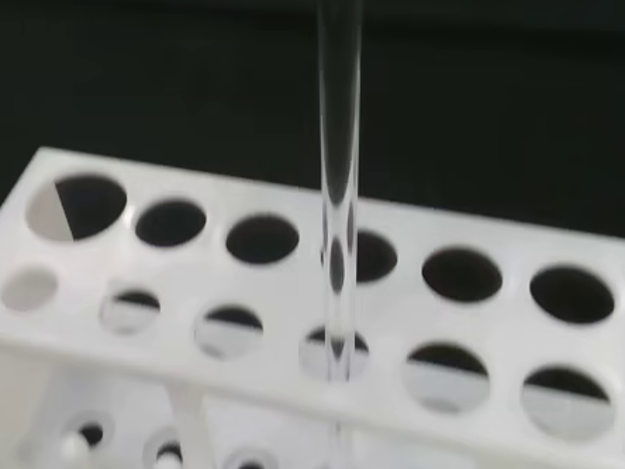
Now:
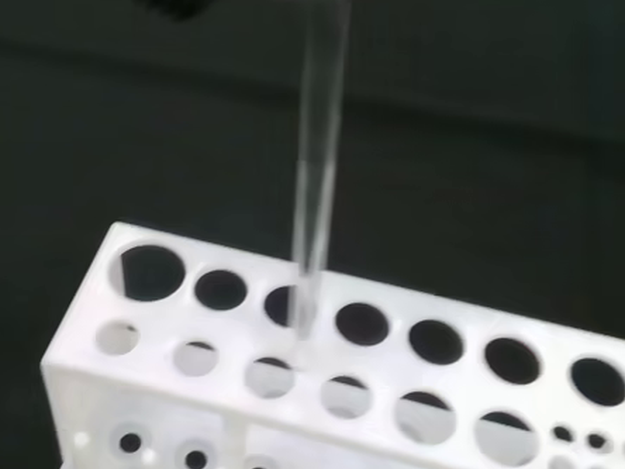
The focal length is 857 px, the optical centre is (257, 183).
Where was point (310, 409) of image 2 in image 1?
[283, 371]
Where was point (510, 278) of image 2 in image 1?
[578, 212]
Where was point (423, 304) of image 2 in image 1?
[441, 226]
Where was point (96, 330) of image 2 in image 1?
[2, 281]
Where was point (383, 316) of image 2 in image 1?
[388, 244]
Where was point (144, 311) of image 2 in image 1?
[67, 255]
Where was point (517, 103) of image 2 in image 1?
[579, 10]
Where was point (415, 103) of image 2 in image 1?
[453, 19]
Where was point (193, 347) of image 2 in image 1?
[129, 298]
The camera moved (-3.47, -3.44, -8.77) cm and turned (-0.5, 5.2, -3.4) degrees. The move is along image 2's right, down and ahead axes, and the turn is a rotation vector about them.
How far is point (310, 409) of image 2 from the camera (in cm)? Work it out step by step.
Match in image 1: (283, 371)
Lens distortion: small
Without the rotation = (283, 371) rotated by (0.5, -5.2, 3.4) degrees = (194, 362)
Disparity in x = 194 − 310 = -116 px
Pixels from centre = 194 − 257 = -63 px
Depth = (focal length × move right − pixels from centre × move ahead) / disparity = (857 × (-3.47) − (-63) × (-8.77)) / (-116) = (-2973.79 − 552.51) / (-116) = -3526.3 / (-116) = 30.4 cm
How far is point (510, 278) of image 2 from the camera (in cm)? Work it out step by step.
Match in image 1: (578, 212)
Lens distortion: small
Without the rotation = (578, 212) rotated by (0.5, -5.2, 3.4) degrees = (490, 220)
Disparity in y = 220 − 278 = -58 px
Pixels from centre = 220 − 183 = 37 px
Depth = (focal length × move down − pixels from centre × move ahead) / disparity = (857 × (-3.44) − 37 × (-8.77)) / (-58) = (-2948.08 − (-324.49)) / (-58) = -2623.59 / (-58) = 45.2 cm
